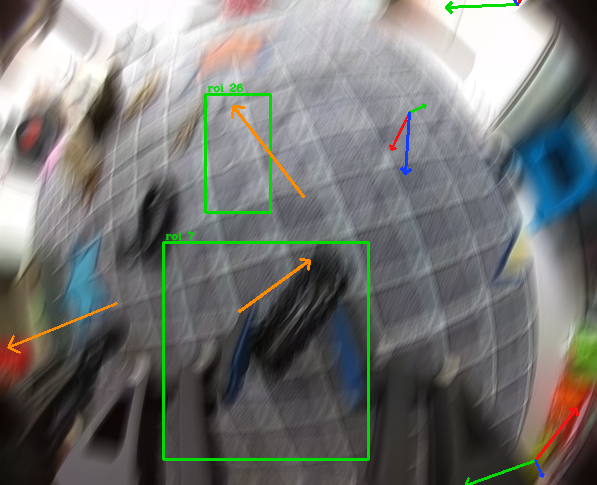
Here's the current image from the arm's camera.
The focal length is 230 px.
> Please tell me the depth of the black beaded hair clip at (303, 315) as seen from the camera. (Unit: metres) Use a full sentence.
The black beaded hair clip at (303, 315) lies at roughly 0.12 metres from the camera.
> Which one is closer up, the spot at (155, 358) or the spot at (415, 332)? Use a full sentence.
Comparing the spot at (155, 358) with the spot at (415, 332), the nearer to the camera is the spot at (415, 332).
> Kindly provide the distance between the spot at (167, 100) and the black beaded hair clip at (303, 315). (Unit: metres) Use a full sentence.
The spot at (167, 100) and the black beaded hair clip at (303, 315) are 0.28 metres apart.
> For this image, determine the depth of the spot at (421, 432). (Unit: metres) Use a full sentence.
The spot at (421, 432) lies at roughly 0.11 metres from the camera.
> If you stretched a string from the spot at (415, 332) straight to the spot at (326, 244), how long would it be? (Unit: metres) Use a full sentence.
The real-world distance between the spot at (415, 332) and the spot at (326, 244) is approximately 0.08 metres.
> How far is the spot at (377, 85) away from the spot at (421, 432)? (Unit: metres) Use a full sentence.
The straight-line distance between the spot at (377, 85) and the spot at (421, 432) is 0.29 metres.
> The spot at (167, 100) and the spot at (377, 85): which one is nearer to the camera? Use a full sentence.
Weighing the spot at (167, 100) against the spot at (377, 85) for camera distance, the nearer is the spot at (377, 85).
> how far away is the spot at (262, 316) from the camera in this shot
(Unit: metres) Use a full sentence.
Along the camera's viewing axis, the spot at (262, 316) is 0.15 metres out.
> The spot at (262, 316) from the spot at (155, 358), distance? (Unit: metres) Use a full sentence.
distance from the spot at (262, 316) to the spot at (155, 358) is roughly 0.11 metres
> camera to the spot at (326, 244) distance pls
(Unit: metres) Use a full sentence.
Along the camera's viewing axis, the spot at (326, 244) is 0.15 metres out.
